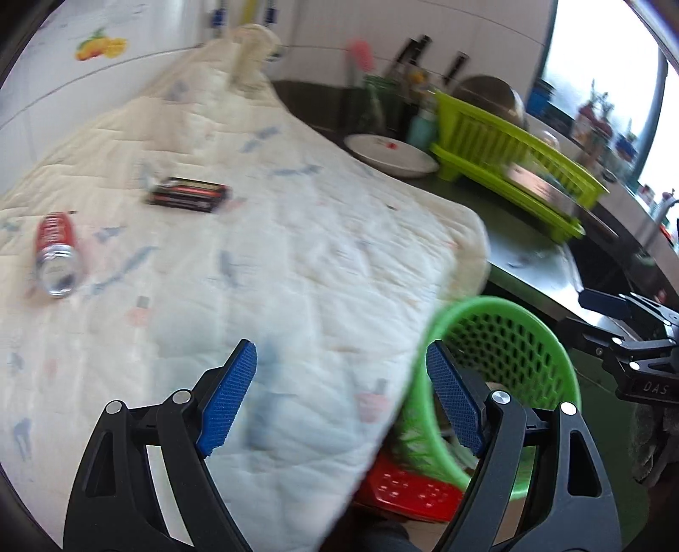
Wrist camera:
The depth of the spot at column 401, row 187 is 39.9 cm.
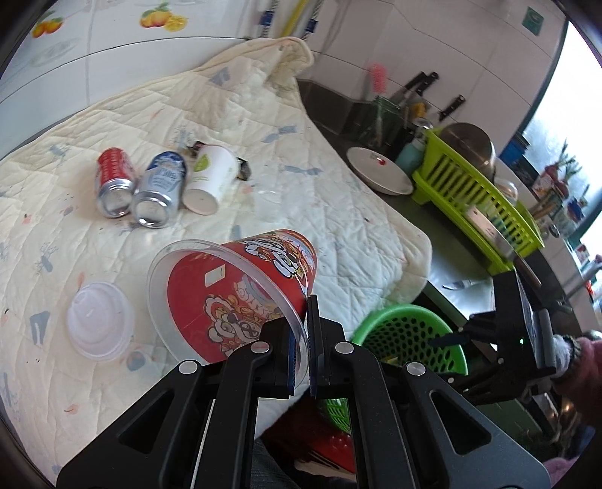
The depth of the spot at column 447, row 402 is 4.6 cm.
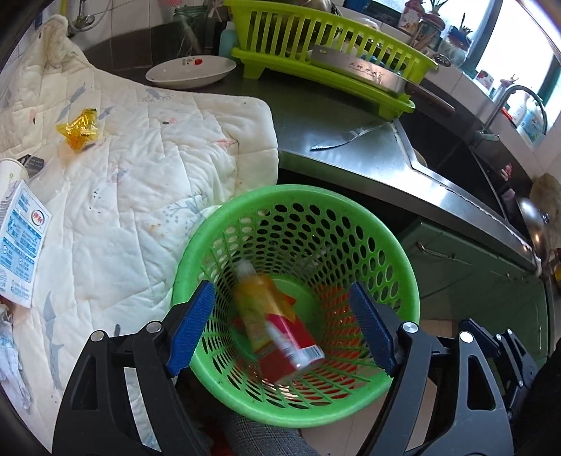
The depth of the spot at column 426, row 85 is 47.7 cm.
